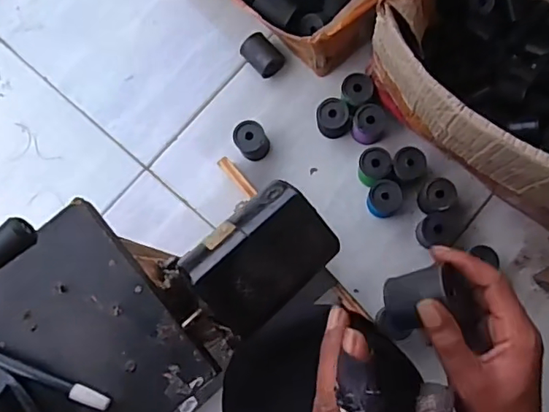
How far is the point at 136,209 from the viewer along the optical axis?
767 mm

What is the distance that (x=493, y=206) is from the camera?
704 mm

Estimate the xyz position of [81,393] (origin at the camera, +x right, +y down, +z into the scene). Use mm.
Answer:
(-117, 115, 338)

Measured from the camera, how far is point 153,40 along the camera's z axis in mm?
812

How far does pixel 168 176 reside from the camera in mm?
774

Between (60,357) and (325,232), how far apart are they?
186 mm

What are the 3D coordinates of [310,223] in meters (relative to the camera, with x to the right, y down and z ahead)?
(0.024, 0.011, 0.343)

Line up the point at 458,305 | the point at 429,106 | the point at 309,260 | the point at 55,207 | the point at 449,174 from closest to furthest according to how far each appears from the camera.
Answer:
the point at 309,260, the point at 458,305, the point at 429,106, the point at 449,174, the point at 55,207

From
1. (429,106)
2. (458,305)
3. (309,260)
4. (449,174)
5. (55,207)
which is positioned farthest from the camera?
(55,207)

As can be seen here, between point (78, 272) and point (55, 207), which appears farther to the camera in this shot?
point (55, 207)

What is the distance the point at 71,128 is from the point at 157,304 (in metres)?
0.530

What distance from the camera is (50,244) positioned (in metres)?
0.367

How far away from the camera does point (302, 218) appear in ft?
1.116

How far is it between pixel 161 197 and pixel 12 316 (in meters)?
0.416

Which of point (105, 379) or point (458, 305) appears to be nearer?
point (105, 379)

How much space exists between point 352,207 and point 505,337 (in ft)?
1.233

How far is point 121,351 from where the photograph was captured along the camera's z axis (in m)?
0.347

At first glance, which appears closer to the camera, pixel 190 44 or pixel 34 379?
pixel 34 379

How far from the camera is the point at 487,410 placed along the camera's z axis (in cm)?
36.5

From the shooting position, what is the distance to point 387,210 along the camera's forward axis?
26.93 inches

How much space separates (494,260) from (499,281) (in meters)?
0.300

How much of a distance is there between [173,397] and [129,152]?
0.508 meters

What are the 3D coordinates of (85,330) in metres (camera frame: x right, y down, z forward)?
(-0.120, 0.080, 0.353)
